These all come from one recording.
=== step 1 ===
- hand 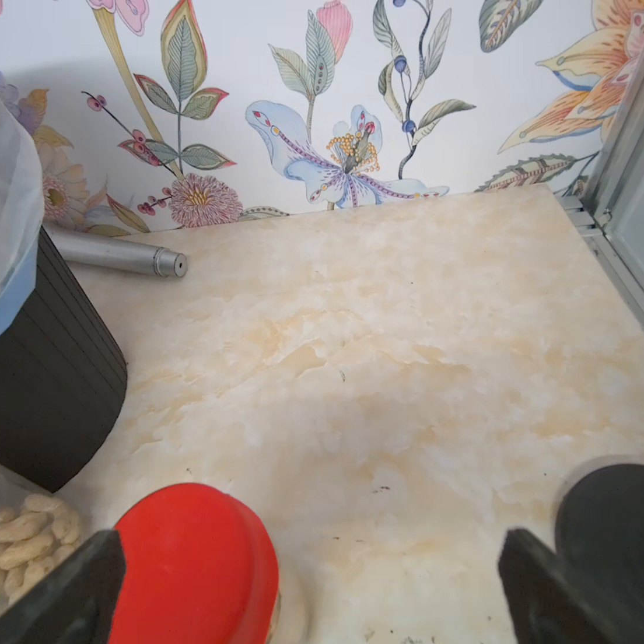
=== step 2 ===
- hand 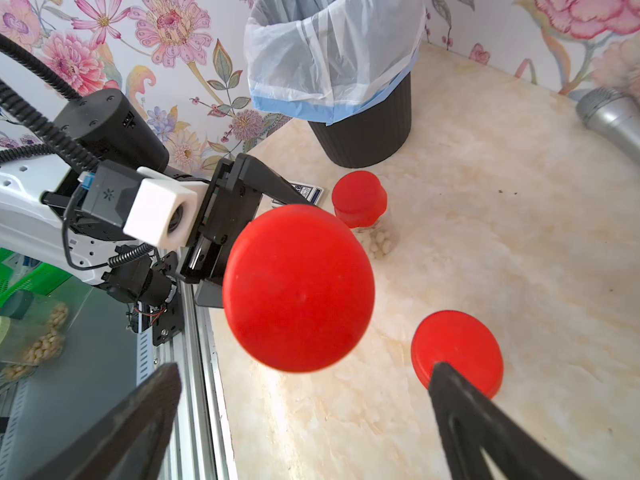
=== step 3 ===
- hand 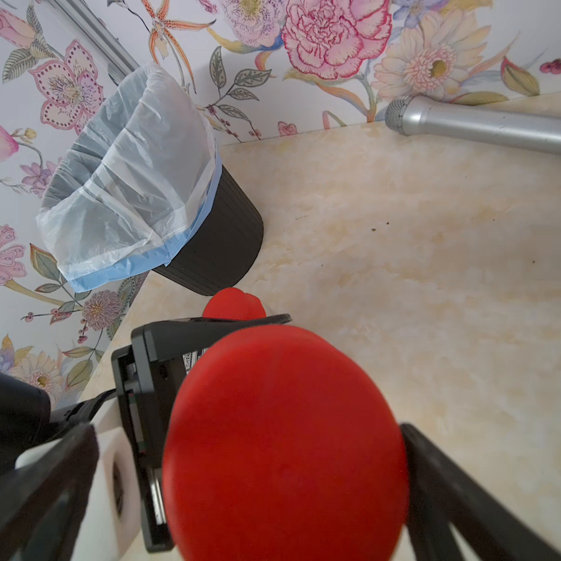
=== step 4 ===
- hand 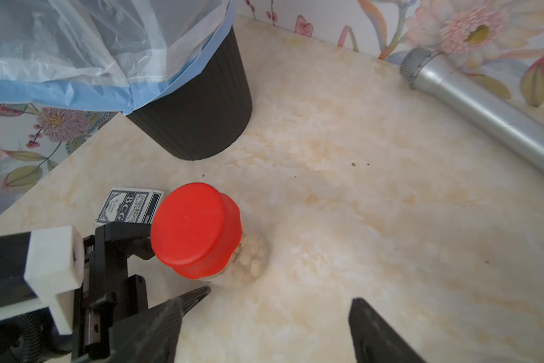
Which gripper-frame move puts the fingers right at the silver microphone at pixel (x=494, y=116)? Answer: Right by 10 inches; up by 2 inches; forward by 8 inches.
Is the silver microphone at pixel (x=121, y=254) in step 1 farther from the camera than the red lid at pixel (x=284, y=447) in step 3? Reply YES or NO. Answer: YES.
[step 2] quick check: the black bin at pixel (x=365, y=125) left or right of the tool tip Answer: Right.
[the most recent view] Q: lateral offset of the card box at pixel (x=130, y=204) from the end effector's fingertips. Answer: Left by 8 inches.
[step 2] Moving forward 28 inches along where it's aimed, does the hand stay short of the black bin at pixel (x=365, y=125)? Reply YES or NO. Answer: NO.
